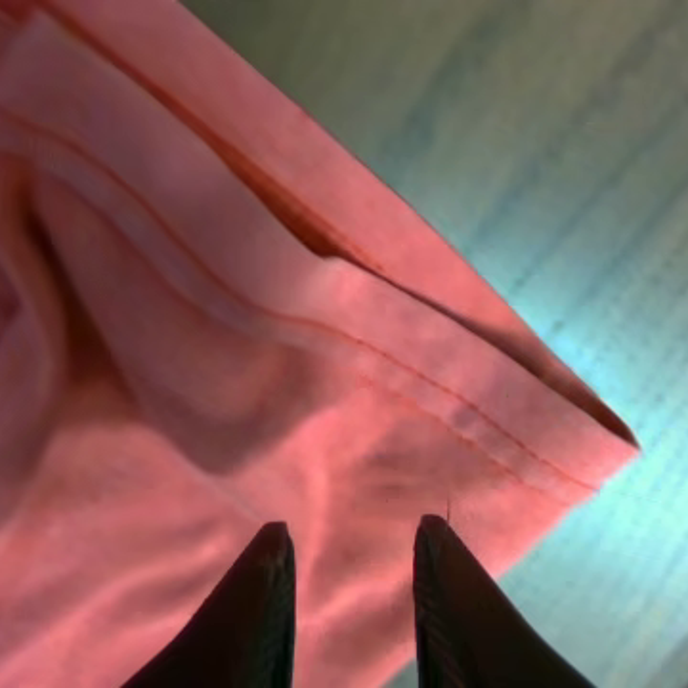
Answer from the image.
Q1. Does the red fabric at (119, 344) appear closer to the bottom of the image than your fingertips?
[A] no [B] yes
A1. A

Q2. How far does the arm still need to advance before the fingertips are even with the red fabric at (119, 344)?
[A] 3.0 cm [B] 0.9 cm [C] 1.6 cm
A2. A

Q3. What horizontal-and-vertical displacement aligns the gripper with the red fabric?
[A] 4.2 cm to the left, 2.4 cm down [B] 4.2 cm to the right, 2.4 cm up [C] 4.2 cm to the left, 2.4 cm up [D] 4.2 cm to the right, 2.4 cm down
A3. C

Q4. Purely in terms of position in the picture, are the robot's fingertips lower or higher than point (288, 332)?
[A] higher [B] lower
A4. B

